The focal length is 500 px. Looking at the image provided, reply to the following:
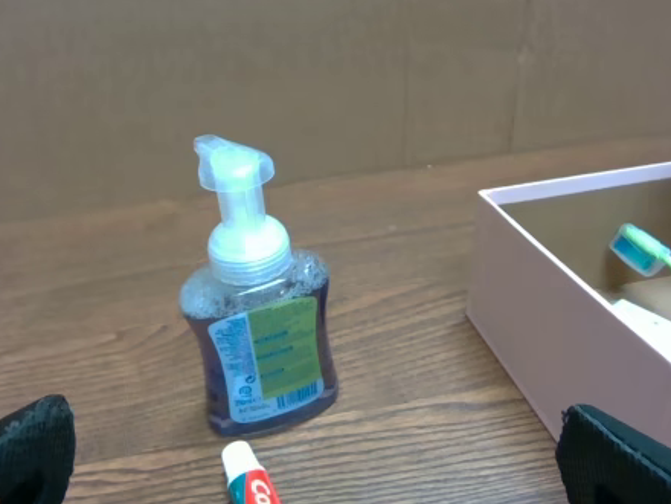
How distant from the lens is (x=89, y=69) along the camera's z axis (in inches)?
20.21

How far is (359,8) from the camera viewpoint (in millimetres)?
537

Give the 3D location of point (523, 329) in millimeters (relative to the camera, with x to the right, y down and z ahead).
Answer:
(112, 46, 299)

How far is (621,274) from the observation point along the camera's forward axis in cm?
39.6

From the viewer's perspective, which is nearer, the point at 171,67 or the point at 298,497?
the point at 298,497

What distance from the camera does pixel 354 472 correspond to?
274 mm

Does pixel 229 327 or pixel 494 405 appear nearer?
pixel 229 327

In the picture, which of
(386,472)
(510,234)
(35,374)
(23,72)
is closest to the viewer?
(386,472)

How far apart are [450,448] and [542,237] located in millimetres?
165

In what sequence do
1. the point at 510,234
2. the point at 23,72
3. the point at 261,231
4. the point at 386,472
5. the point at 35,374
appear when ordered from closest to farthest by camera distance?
the point at 261,231 → the point at 386,472 → the point at 510,234 → the point at 35,374 → the point at 23,72

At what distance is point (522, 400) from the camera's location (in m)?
0.31

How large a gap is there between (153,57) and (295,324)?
1.293 ft

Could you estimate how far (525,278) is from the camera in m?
0.29

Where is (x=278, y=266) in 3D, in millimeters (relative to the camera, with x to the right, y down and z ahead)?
(-29, 7, 253)

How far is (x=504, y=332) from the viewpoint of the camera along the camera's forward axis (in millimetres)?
327

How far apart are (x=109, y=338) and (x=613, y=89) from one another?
662mm

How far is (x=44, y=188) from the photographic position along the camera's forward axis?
56.7 centimetres

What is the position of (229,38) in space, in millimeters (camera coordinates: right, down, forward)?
(-114, -229, 526)

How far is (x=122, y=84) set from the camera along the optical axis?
0.53m

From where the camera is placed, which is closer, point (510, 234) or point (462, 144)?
point (510, 234)

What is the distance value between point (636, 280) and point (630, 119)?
37.2 centimetres

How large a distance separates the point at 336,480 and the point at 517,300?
0.15 m

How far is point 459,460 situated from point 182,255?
1.062 ft
